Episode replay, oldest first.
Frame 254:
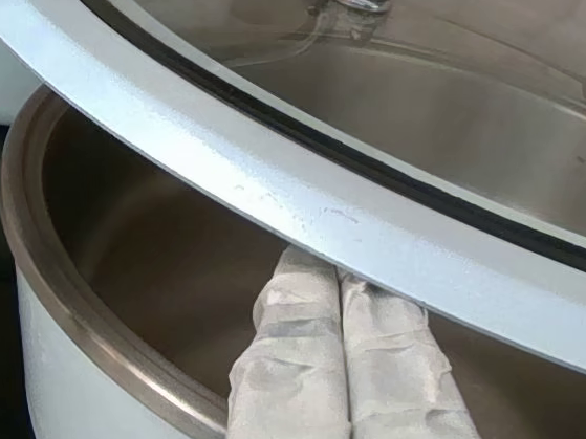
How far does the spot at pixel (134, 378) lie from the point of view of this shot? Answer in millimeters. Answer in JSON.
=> {"estimate_mm": 149}
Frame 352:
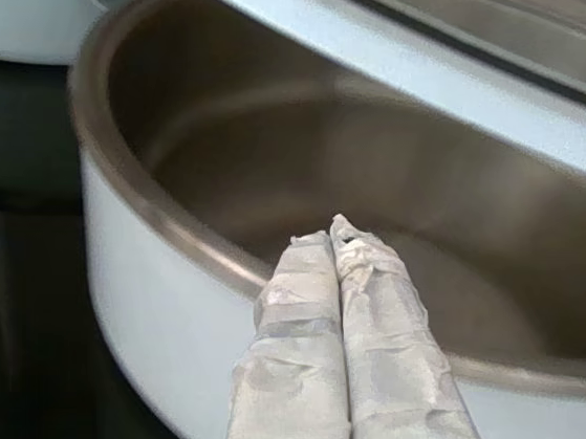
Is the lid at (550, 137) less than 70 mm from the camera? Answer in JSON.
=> {"estimate": false}
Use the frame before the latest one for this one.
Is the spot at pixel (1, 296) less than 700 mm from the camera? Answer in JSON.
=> {"estimate": true}
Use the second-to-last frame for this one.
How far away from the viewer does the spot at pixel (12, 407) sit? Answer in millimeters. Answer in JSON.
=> {"estimate_mm": 270}
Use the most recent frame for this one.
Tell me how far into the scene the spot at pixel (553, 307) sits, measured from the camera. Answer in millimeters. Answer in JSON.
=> {"estimate_mm": 336}
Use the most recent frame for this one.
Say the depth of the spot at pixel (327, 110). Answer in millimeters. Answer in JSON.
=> {"estimate_mm": 406}
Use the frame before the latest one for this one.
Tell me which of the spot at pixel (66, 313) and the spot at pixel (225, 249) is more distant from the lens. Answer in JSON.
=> {"estimate": "spot at pixel (225, 249)"}
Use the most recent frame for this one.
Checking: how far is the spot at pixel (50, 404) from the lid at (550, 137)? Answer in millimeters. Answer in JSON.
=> {"estimate_mm": 221}
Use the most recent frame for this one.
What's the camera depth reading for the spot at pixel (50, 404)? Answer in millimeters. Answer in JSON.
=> {"estimate_mm": 268}
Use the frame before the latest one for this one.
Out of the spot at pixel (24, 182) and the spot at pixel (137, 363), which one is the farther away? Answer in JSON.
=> {"estimate": "spot at pixel (24, 182)"}
